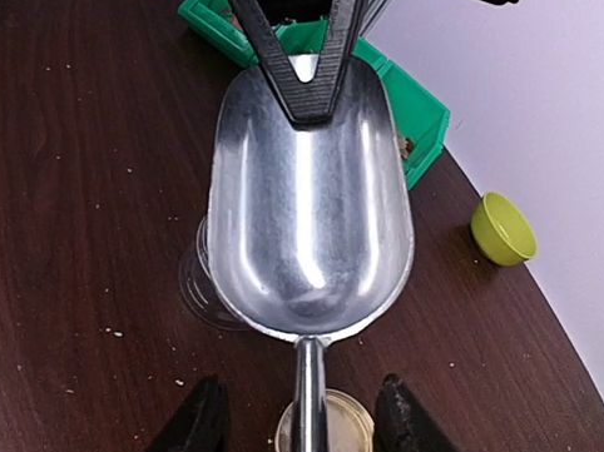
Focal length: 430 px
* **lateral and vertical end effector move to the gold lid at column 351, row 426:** Right: 0.041 m, down: 0.205 m
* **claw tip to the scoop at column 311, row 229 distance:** 0.063 m
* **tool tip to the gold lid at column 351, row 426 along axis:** 0.116 m
